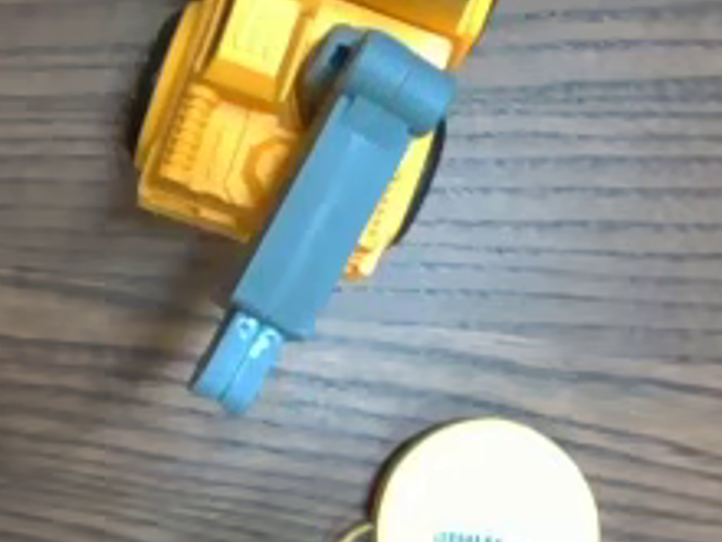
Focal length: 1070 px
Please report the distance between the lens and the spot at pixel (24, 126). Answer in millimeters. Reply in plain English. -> The z-distance from the camera to the spot at pixel (24, 126) is 237 mm.
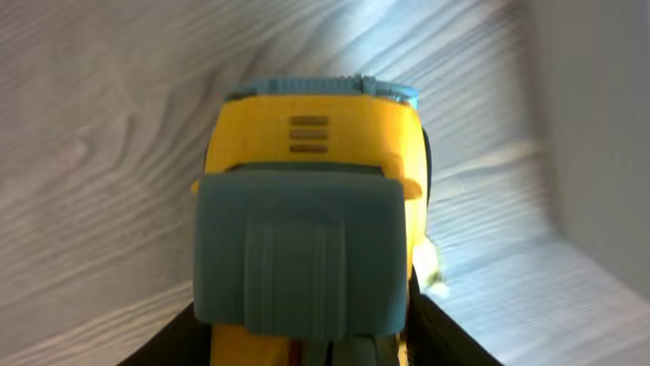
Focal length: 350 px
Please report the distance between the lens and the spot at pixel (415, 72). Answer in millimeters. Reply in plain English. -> The z-distance from the camera to the spot at pixel (415, 72) is 210 mm.
